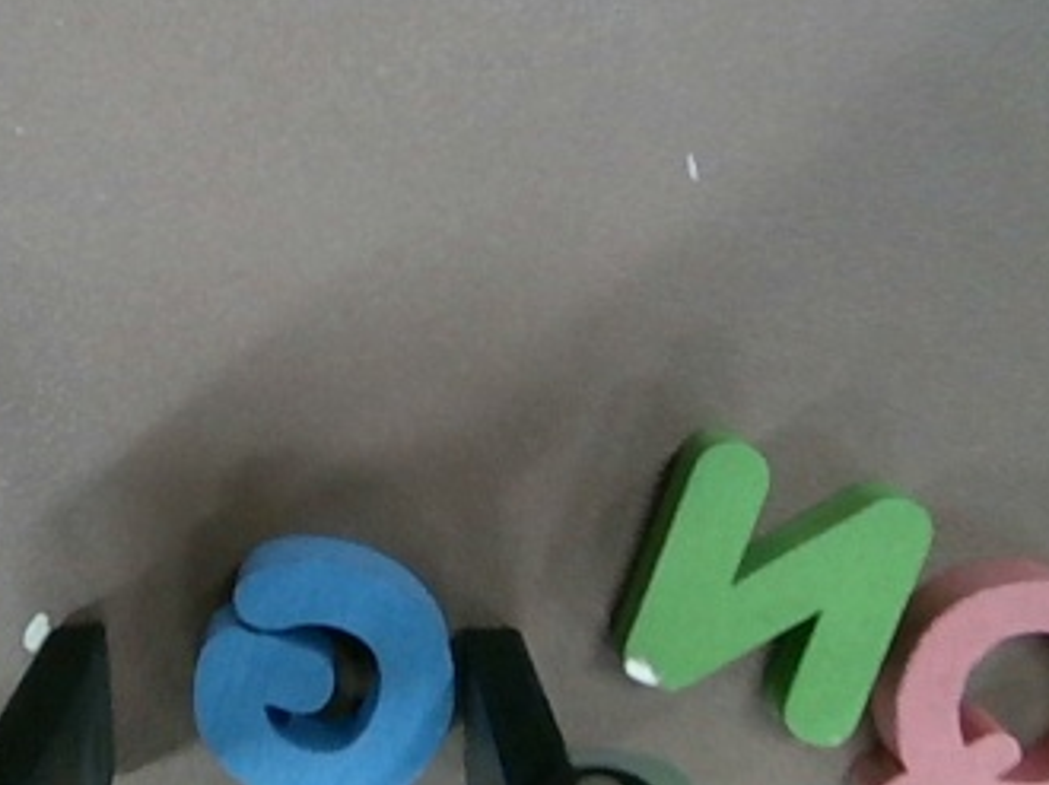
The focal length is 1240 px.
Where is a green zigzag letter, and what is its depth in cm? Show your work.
Position in the image: (821, 592)
Opposite edges: (647, 542), (895, 633)
Apparent size = sqrt((895 - 647)**2 + (633 - 542)**2) = 264 px
Real size ~ 3.1 cm
Distance = focal length * real size / apparent size = 1240 * 3.1 / 264 = 14.6 cm
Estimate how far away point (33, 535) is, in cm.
15.5
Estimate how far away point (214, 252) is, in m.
0.150
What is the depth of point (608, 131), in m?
0.147
